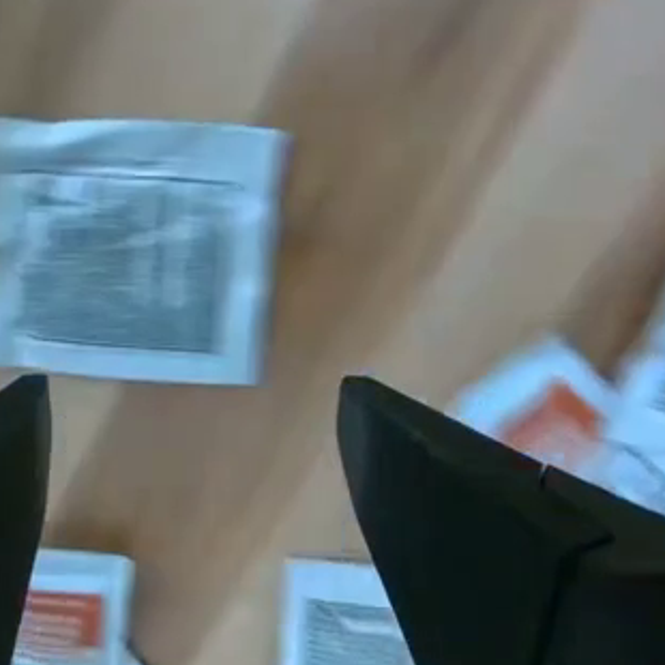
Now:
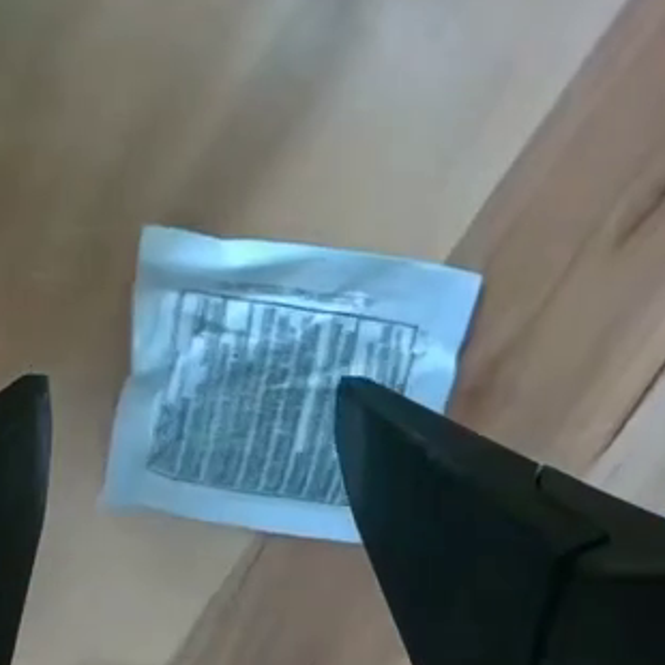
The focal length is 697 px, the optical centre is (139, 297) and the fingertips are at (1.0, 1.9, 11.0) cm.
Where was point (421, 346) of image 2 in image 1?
[241, 200]
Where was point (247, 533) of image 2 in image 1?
[112, 381]
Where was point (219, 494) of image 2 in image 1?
[82, 349]
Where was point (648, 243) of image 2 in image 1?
[444, 73]
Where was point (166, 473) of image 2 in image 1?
[30, 333]
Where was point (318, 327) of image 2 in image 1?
[144, 191]
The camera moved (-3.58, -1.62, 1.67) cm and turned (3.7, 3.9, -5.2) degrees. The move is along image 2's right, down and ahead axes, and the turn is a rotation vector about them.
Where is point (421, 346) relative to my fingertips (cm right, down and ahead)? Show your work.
Match in image 1: (241, 200)
Lens distortion: small
Corrected for the turn = (241, 200) rotated by (-3.7, -3.9, 5.2) degrees = (199, 253)
Shift in x = 199 - 421 = -222 px
Pixels from centre = 199 - 139 = 60 px
Depth = (focal length * move right - pixels from centre * move ahead) / shift = (697 * (-3.58) - 60 * 1.67) / (-222) = (-2495.26 - 100.2) / (-222) = -2595.46 / (-222) = 11.7 cm
Right of the camera = (x - centre x) * depth / focal length = (421 - 139) * 11.7 / 697 = 4.7 cm
Down from the camera = (y - centre y) * depth / focal length = (346 - 297) * 11.7 / 697 = 0.8 cm
From the fingertips = (right, down, depth) - fingertips = (4.7, 0.8, 11.7) - (1.0, 1.9, 11.0) = (3.7, -1.1, 0.7) cm
If I closed now, would that point be between the fingertips? maybe
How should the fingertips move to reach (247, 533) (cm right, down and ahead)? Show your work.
Match in image 1: (112, 381)
Lens distortion: small
Corrected for the turn = (112, 381) rotated by (-3.7, -3.9, 5.2) degrees = (54, 423)
Shift in x = 54 - 247 = -193 px
Pixels from centre = 54 - 139 = -85 px
Depth = (focal length * move right - pixels from centre * move ahead) / shift = (697 * (-3.58) - (-85) * 1.67) / (-193) = (-2495.26 - (-141.95)) / (-193) = -2353.31 / (-193) = 12.2 cm
Right of the camera = (x - centre x) * depth / focal length = (247 - 139) * 12.2 / 697 = 1.9 cm
Down from the camera = (y - centre y) * depth / focal length = (533 - 297) * 12.2 / 697 = 4.1 cm
From the fingertips = (right, down, depth) - fingertips = (1.9, 4.1, 12.2) - (1.0, 1.9, 11.0) = (0.9, 2.2, 1.2) cm
If I closed now, would that point be between the fingertips? no
